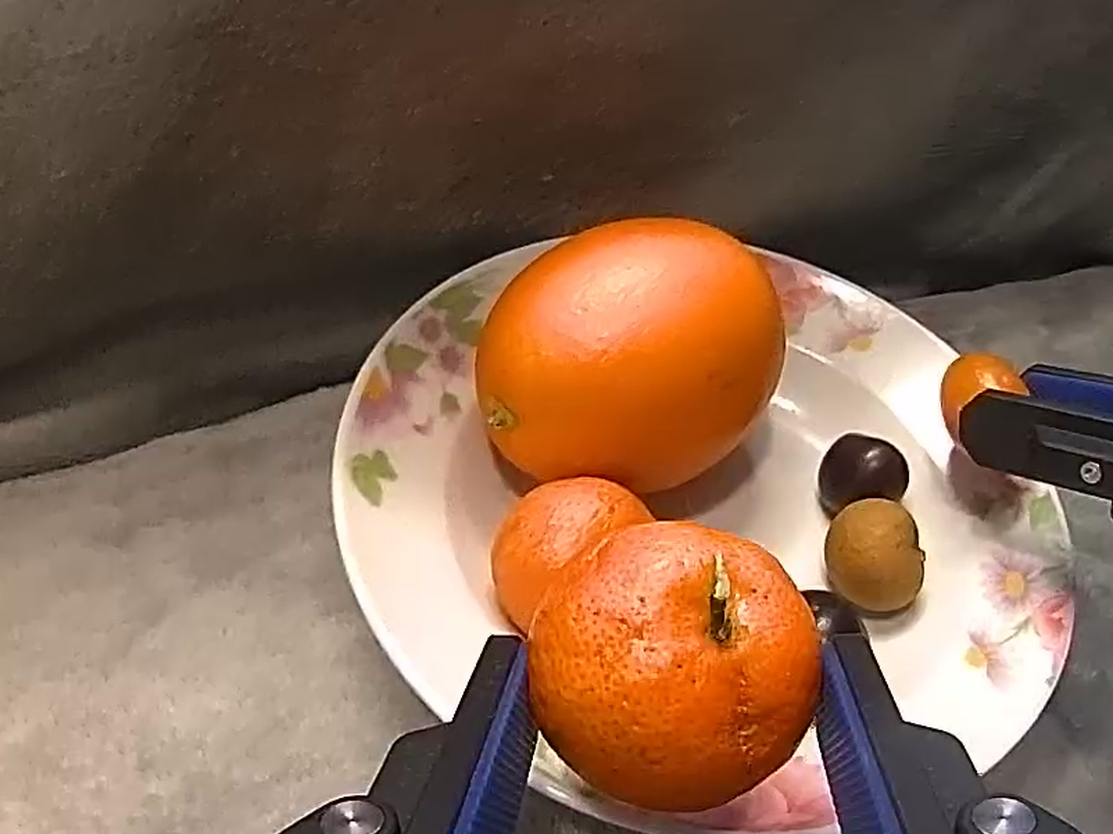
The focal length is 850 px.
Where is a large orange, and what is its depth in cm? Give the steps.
Position in the image: (636, 347)
Opposite edges: (482, 333), (781, 371)
Apparent size = √((781 - 482)² + (371 - 333)²) = 301 px
Actual size ≈ 6.9 cm
Distance = focal length × actual size / apparent size = 850 × 6.9 / 301 = 19.5 cm
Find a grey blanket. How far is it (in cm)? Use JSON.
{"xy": [88, 9], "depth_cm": 11.8}
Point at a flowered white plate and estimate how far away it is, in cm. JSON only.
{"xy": [419, 484], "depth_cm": 18.5}
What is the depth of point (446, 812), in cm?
7.9
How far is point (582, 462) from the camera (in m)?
0.18
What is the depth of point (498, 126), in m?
0.20
